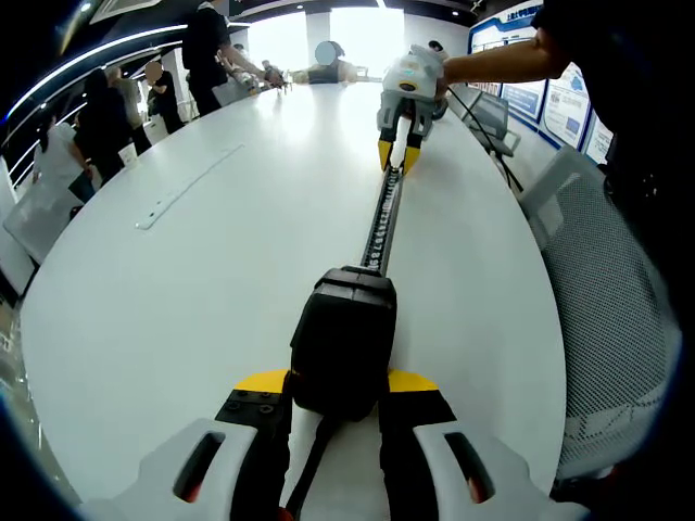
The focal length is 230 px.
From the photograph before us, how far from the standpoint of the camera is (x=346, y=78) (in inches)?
58.36

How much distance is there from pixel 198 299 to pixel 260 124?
1.968 feet

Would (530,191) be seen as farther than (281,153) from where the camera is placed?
No

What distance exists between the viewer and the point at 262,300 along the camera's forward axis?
0.652 ft

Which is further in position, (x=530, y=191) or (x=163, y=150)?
(x=163, y=150)

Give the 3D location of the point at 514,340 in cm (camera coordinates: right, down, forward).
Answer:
(17.1, 7.5, 17.0)

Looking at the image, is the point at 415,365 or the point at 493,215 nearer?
the point at 415,365

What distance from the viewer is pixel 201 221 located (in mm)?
270

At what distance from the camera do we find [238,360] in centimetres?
16.2

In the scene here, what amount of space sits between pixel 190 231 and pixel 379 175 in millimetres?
290

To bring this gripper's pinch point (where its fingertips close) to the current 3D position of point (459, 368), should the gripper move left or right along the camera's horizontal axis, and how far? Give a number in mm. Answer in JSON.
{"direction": "right", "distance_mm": 95}

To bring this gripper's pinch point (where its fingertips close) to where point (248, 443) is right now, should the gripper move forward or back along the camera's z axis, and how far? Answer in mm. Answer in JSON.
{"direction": "back", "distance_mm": 66}

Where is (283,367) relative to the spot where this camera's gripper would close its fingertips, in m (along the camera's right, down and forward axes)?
(-0.050, 0.022, 0.047)

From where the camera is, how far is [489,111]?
1786 mm

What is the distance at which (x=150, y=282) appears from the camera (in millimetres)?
205

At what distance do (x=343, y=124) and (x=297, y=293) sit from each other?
51.4 cm

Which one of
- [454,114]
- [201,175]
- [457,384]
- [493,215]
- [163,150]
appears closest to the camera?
[457,384]

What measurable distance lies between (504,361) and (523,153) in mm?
2809

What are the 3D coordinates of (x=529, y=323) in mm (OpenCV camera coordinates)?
(201, 64, 178)

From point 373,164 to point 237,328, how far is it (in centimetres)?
32.3

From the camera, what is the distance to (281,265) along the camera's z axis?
0.223m

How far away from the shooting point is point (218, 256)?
9.04 inches

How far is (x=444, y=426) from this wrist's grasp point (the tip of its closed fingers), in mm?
65

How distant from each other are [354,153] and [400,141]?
13.1cm

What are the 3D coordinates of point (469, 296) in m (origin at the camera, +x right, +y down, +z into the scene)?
(0.126, 0.032, 0.200)

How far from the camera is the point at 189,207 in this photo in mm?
294

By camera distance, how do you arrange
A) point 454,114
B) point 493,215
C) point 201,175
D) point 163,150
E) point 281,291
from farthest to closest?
1. point 454,114
2. point 163,150
3. point 201,175
4. point 493,215
5. point 281,291
